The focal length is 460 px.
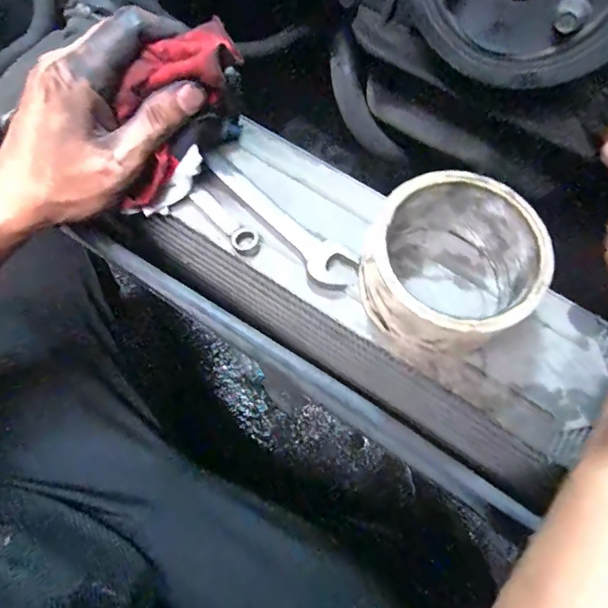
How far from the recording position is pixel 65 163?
10.09 inches

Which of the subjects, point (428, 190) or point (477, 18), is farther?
point (477, 18)

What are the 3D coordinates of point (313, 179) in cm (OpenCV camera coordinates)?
(0.7, -8.4, 30.7)

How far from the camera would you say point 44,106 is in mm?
243

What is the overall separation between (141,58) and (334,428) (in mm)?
613

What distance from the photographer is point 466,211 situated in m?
0.268

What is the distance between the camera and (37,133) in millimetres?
248

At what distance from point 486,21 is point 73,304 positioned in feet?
1.548

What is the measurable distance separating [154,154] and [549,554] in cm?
28.8

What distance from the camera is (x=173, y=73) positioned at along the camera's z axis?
25.3 cm

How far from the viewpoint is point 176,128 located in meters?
0.270

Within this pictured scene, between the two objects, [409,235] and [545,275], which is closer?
[545,275]

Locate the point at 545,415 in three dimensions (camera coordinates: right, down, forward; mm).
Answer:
(132, 61, 251)

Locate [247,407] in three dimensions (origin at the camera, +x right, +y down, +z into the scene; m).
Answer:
(-0.094, 0.173, 0.765)

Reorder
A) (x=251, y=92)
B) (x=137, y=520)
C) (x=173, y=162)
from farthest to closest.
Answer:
(x=251, y=92) → (x=137, y=520) → (x=173, y=162)

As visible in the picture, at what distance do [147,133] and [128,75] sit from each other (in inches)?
1.24

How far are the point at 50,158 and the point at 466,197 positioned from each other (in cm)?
23.3

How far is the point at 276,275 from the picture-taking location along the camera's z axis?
0.925 ft

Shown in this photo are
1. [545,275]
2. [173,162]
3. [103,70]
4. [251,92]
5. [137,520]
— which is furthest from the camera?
[251,92]

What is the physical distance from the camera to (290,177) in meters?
0.308

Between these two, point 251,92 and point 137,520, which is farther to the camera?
point 251,92

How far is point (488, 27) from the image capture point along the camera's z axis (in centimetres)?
30.0
